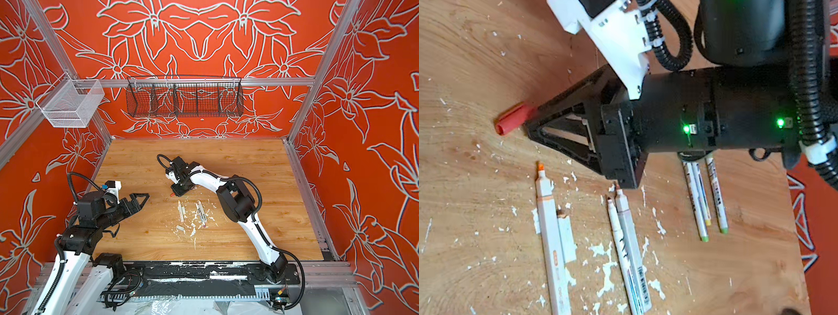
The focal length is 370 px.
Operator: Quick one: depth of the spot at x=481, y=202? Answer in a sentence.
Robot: The depth at the spot at x=481, y=202 is 28.0 centimetres.
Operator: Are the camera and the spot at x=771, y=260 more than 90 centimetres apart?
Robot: no
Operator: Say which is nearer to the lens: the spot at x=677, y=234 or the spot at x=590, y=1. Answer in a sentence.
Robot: Between the spot at x=590, y=1 and the spot at x=677, y=234, the nearer to the camera turns out to be the spot at x=590, y=1.
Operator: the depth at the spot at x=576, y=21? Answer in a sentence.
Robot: The range from the camera to the spot at x=576, y=21 is 24.3 centimetres.
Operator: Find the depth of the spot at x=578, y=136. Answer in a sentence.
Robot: From the viewpoint of this photo, the spot at x=578, y=136 is 34.4 centimetres away.
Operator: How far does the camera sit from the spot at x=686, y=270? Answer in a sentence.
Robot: From the viewpoint of this photo, the spot at x=686, y=270 is 47.6 centimetres away.
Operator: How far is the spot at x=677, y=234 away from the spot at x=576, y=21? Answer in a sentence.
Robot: The direct distance between the spot at x=677, y=234 and the spot at x=576, y=21 works out to 30.4 centimetres.
